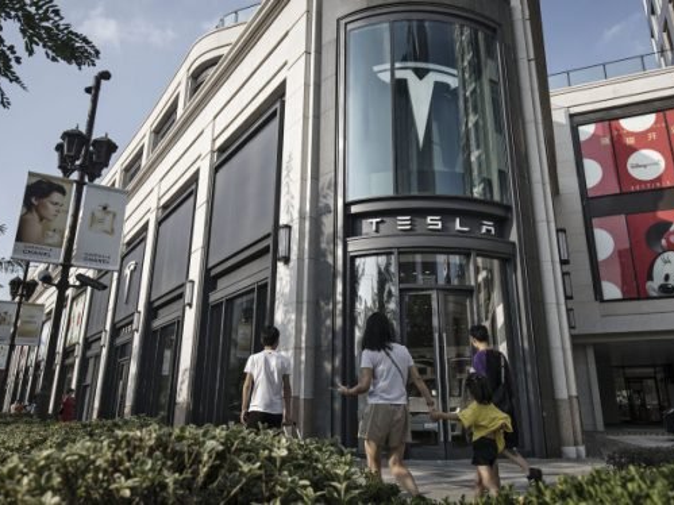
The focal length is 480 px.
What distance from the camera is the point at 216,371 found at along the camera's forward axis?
1307cm

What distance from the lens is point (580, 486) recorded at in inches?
100

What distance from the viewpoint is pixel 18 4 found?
3289 millimetres

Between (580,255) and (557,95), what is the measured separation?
7.90 meters

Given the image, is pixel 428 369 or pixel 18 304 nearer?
pixel 428 369

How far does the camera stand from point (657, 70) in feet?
66.9

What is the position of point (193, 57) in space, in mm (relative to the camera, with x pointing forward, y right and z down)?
(23225, -6813, -9347)

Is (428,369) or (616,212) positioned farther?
(616,212)

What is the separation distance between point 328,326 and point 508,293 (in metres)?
3.78

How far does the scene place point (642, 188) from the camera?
19679mm

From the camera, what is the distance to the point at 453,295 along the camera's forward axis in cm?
923

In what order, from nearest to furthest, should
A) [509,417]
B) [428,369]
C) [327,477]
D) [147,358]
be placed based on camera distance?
1. [327,477]
2. [509,417]
3. [428,369]
4. [147,358]

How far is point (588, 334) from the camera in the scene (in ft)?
62.7

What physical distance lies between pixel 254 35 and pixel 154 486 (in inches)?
531

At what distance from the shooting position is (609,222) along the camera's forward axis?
20.0 meters

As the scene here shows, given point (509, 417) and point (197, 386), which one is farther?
point (197, 386)

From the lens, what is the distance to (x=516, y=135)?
10925 mm

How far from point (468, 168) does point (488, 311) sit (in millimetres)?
3059

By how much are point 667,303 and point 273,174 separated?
16.6m

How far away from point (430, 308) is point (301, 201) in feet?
11.5

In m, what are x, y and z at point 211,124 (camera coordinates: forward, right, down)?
(15.98, -4.12, -4.22)

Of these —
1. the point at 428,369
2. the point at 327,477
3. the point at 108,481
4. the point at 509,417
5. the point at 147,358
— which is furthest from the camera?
the point at 147,358

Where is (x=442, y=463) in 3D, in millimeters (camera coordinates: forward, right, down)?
(8048, 1809, 3615)
